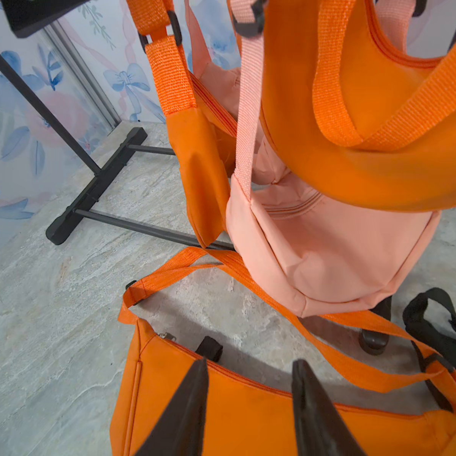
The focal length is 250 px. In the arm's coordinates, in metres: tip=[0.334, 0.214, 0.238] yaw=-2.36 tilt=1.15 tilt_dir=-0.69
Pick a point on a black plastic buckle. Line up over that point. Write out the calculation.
Black plastic buckle: at (248, 29)
Where the gripper would land: (298, 422)
Gap right in the picture: about 0.008 m (measured parallel to the ground, though from here the point appears left of the landing spot)
Gap up in the picture: about 0.133 m
Picture right, in the arm's axes = (cos(yaw), sin(yaw)) = (cos(-2.36), sin(-2.36)) = (-0.710, -0.704)
Picture up, in the arm's axes = (-sin(yaw), cos(yaw)) = (0.704, -0.710)
Move = gap right * picture right + gap up * picture up = 0.008 * (-0.710, -0.704) + 0.133 * (0.704, -0.710) = (0.088, -0.100) m
Target = tip + move = (0.334, 0.214) + (0.088, -0.100) = (0.422, 0.114) m
Distance to move = sqrt(0.088^2 + (-0.100)^2) = 0.133 m
Lined up before moving (within 0.02 m)? 0.133 >= 0.02, so no
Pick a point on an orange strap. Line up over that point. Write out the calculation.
Orange strap: at (364, 376)
Where the gripper would land: (298, 422)
Gap right in the picture: about 0.070 m
Gap up in the picture: about 0.032 m
Picture right, in the arm's axes = (cos(yaw), sin(yaw)) = (cos(-2.36), sin(-2.36)) = (-0.710, -0.704)
Picture up, in the arm's axes = (-sin(yaw), cos(yaw)) = (0.704, -0.710)
Move = gap right * picture right + gap up * picture up = 0.070 * (-0.710, -0.704) + 0.032 * (0.704, -0.710) = (-0.027, -0.072) m
Target = tip + move = (0.334, 0.214) + (-0.027, -0.072) = (0.307, 0.142) m
Distance to move = sqrt((-0.027)^2 + (-0.072)^2) = 0.077 m
Lined up before moving (within 0.02 m)? 0.077 >= 0.02, so no
